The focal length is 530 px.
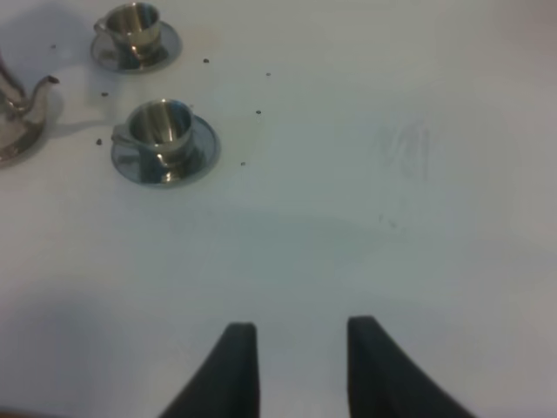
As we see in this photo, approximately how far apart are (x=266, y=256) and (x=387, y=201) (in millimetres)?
123

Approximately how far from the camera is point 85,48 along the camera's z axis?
24.43 inches

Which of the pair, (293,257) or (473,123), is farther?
(473,123)

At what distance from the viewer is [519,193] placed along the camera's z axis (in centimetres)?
48.1

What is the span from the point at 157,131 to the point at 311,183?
152 mm

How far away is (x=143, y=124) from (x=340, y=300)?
241 millimetres

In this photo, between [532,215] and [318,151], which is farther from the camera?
[318,151]

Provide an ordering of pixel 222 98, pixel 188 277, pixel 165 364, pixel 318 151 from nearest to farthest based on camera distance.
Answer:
pixel 165 364 → pixel 188 277 → pixel 318 151 → pixel 222 98

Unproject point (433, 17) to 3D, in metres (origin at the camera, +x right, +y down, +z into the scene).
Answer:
(0.188, -0.235, 0.655)

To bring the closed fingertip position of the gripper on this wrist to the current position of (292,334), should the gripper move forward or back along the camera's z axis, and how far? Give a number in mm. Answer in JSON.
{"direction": "forward", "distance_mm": 278}

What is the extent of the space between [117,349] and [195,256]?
95mm

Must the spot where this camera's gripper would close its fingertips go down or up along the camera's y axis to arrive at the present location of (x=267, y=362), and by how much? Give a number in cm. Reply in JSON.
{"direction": "down", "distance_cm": 8.1}

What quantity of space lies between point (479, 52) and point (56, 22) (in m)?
0.505

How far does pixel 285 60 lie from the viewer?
0.605m

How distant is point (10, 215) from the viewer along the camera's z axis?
0.471 meters

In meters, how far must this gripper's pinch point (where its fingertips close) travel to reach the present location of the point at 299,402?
0.268

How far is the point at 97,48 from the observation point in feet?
2.001

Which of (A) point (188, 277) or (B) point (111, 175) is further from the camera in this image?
(B) point (111, 175)

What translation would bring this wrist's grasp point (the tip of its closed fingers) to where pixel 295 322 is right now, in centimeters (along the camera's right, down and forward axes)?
(0.9, 5.6, 28.4)

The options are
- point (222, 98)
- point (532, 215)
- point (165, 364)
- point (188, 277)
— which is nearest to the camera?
point (165, 364)

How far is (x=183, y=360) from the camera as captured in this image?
0.387 metres

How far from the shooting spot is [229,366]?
0.309 ft

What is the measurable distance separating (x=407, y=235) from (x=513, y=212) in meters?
0.099

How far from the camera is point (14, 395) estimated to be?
372 millimetres

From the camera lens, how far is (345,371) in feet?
1.251

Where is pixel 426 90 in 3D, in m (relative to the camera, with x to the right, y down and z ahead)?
(0.157, -0.128, 0.571)

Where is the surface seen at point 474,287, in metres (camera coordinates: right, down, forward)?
(0.154, 0.062, 0.423)
